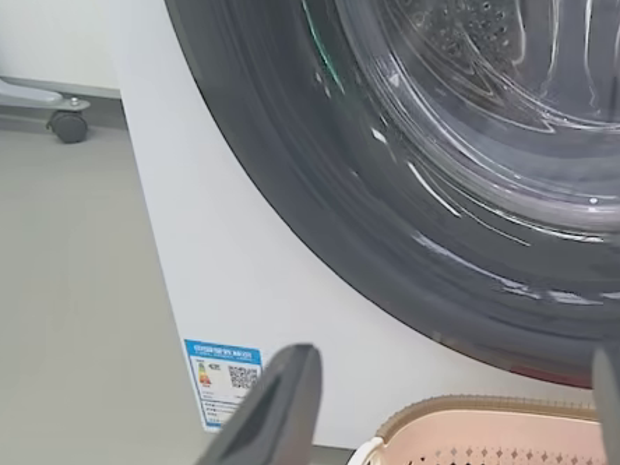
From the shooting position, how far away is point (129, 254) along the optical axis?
968 millimetres

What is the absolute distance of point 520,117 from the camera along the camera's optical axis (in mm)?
442

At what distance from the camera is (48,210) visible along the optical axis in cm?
108.4

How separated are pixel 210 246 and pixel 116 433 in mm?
267

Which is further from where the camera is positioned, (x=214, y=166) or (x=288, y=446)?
(x=214, y=166)

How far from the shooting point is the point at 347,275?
17.35 inches

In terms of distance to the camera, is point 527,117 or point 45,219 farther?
point 45,219

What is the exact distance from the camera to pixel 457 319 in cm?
41.2

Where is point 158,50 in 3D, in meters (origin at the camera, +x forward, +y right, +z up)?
(0.464, -0.089, 0.110)

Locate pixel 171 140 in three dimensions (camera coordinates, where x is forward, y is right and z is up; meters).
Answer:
(0.498, -0.089, 0.059)

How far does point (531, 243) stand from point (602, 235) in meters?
0.044

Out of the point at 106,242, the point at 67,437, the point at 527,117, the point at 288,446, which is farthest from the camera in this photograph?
the point at 106,242

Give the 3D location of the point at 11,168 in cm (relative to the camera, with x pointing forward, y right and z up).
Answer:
(120.7, -45.4, 9.4)

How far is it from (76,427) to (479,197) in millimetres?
481

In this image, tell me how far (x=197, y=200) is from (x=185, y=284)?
0.078 meters

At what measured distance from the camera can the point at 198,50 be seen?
1.408 ft

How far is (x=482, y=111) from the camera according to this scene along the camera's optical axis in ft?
1.466

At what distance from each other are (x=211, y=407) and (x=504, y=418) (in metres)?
0.270

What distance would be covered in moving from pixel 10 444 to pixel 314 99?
476 millimetres

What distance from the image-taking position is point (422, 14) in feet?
1.424

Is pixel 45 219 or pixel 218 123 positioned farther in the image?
pixel 45 219

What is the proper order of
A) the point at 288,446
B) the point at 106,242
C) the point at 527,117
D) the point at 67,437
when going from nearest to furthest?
the point at 288,446 → the point at 527,117 → the point at 67,437 → the point at 106,242

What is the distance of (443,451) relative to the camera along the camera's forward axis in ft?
1.678
